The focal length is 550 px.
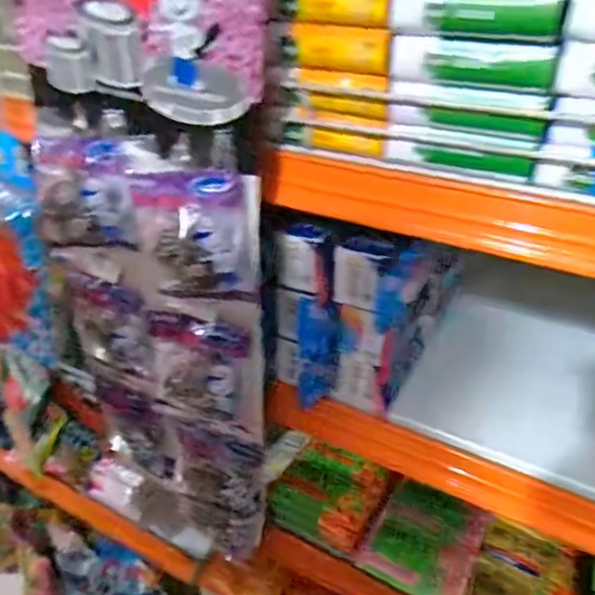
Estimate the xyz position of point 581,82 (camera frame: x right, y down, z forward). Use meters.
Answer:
(0.145, -0.110, 0.283)

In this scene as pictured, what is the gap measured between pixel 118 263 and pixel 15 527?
0.739m

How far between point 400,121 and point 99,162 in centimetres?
21.8

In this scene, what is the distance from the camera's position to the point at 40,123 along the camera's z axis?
1.402ft

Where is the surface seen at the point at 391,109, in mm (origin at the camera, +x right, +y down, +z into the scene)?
(57, -113, 333)

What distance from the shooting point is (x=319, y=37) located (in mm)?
335

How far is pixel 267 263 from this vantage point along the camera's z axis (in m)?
0.429

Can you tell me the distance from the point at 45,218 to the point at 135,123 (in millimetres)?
119

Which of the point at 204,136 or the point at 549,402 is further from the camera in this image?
the point at 549,402

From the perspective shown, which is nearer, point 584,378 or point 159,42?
point 159,42

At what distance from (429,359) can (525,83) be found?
27.3 cm

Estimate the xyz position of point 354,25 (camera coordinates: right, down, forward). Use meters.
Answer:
(0.033, -0.158, 0.321)

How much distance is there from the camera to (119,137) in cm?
39.0

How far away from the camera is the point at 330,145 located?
0.362 metres

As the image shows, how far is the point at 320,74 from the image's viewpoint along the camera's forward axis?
0.347 metres

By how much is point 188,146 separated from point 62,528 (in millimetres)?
812

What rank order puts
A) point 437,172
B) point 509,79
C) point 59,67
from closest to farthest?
point 509,79 → point 437,172 → point 59,67

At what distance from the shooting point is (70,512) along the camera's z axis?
901 mm

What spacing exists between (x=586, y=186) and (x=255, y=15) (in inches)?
8.15

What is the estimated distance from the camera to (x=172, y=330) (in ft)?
1.476

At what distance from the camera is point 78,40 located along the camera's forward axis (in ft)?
1.219

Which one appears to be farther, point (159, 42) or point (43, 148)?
point (43, 148)

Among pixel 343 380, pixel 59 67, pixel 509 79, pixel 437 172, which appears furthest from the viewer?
pixel 343 380
